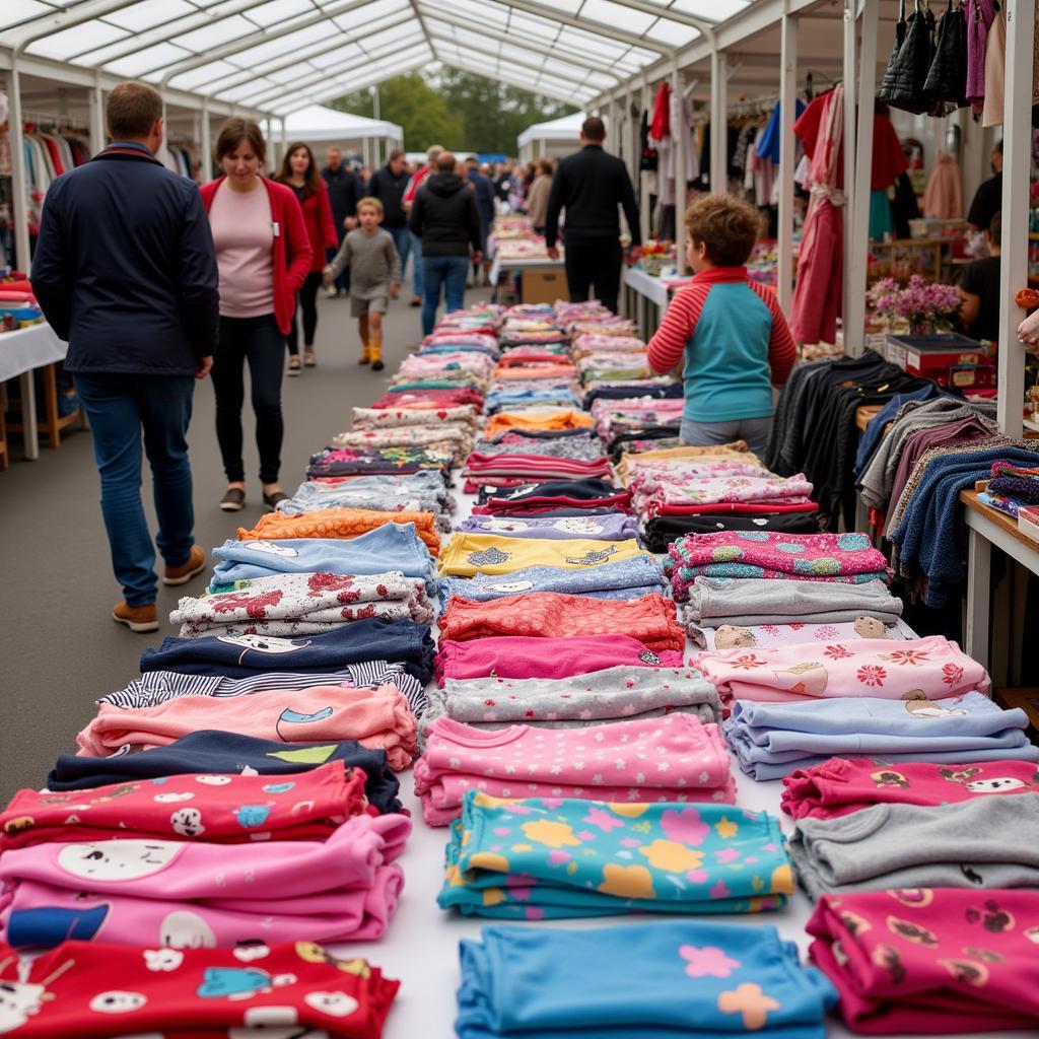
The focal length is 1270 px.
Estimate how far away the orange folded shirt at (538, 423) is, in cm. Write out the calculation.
Opposite edges: (483, 427), (592, 418)
Physical span ≈ 40.0 cm
Span in pixels = sqrt((592 - 483)^2 + (427 - 418)^2) = 109 px
Depth = focal length * physical span / span in pixels = 1270 * 40.0 / 109 = 466.1 cm
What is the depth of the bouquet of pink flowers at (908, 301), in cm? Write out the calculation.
Opposite edges: (867, 298), (960, 307)
Physical span ≈ 36.6 cm
Span in pixels = sqrt((960 - 867)^2 + (307 - 298)^2) = 93 px
Depth = focal length * physical span / span in pixels = 1270 * 36.6 / 93 = 499.8 cm
